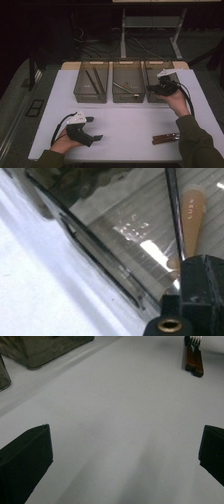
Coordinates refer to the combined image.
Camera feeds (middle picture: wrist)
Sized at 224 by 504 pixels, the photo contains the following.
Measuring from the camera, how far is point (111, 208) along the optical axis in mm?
277

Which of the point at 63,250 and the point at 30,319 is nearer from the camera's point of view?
the point at 30,319

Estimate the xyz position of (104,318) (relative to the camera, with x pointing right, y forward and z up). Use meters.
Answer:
(-0.005, 0.217, -0.048)

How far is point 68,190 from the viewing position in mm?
238

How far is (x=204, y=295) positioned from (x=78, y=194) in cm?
18.6

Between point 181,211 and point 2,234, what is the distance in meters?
0.169

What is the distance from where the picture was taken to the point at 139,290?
14.3cm

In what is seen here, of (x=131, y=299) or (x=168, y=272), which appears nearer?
(x=131, y=299)

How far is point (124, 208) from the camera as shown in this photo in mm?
273

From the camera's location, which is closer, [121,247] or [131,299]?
[131,299]

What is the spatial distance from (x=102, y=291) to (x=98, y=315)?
0.020 meters

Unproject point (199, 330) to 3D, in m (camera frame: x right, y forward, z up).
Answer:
(0.023, 0.073, -0.021)

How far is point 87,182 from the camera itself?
24.3 centimetres

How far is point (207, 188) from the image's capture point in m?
0.262

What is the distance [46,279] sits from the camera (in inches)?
9.92

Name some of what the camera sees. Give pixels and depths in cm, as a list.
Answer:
- knife [189,220]: 22.9 cm

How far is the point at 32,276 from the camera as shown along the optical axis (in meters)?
0.257

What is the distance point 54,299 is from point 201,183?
0.549 feet
